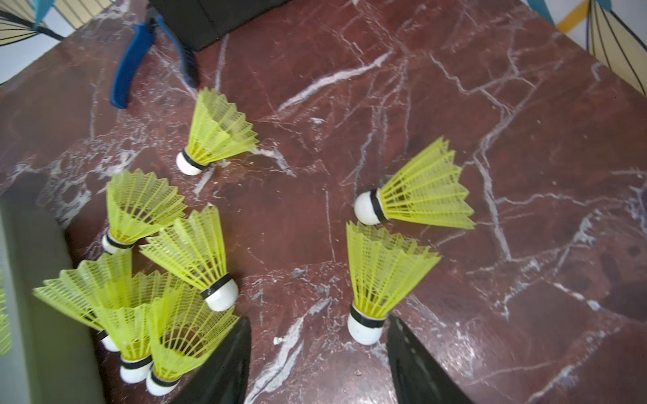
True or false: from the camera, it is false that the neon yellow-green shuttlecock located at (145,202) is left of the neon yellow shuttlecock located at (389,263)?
false
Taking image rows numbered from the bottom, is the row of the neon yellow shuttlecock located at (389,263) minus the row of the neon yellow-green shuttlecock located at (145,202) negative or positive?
negative
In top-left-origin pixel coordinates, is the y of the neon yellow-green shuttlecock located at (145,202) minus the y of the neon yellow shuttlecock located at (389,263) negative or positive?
negative
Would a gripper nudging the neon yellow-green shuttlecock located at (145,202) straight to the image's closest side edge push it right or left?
left
